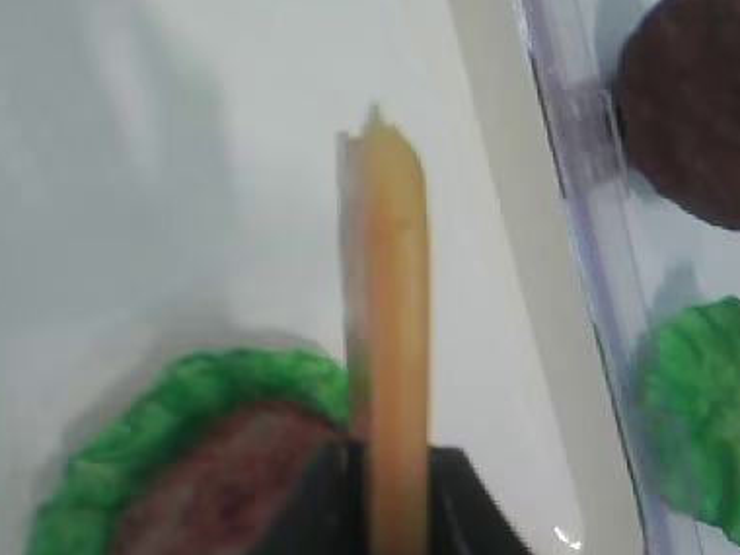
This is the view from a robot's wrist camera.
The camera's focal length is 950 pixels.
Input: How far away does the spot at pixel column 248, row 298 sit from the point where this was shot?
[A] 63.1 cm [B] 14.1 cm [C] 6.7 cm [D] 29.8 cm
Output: [D] 29.8 cm
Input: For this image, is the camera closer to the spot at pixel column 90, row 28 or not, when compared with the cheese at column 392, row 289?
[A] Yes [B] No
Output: [B] No
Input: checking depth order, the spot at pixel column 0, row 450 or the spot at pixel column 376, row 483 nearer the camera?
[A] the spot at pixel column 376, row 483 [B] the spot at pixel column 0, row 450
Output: [A] the spot at pixel column 376, row 483
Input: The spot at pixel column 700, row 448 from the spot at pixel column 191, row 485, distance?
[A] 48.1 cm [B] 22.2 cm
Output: [B] 22.2 cm
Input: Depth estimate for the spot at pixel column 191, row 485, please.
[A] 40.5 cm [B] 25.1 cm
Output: [B] 25.1 cm
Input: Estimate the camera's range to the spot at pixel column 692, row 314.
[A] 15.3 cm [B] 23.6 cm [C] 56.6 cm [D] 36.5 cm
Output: [D] 36.5 cm
